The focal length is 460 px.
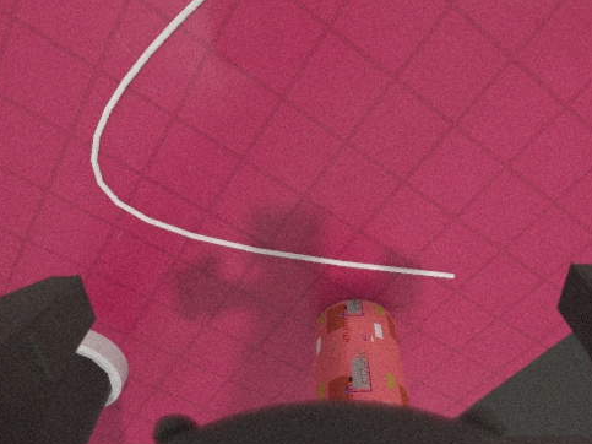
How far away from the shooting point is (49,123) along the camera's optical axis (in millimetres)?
301

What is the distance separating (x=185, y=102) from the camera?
28.9 cm

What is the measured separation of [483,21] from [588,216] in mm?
160

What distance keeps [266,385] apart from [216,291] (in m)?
0.116

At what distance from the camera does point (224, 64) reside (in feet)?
0.908

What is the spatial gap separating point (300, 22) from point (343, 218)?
130 mm

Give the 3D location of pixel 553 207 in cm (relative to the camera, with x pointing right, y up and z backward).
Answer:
(18.1, 1.0, -31.3)

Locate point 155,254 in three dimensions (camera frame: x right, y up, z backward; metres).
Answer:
(-0.105, -0.025, -0.349)

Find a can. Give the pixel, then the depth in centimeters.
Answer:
[358, 355], 30.8 centimeters

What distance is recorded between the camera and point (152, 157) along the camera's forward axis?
309 millimetres

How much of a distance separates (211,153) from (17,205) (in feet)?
0.472

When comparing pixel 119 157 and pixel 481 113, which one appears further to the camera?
pixel 119 157

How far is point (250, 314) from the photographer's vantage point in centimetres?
37.6

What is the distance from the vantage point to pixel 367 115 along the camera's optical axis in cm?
28.8

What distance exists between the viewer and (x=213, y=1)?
0.260m

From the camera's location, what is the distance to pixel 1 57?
282 millimetres
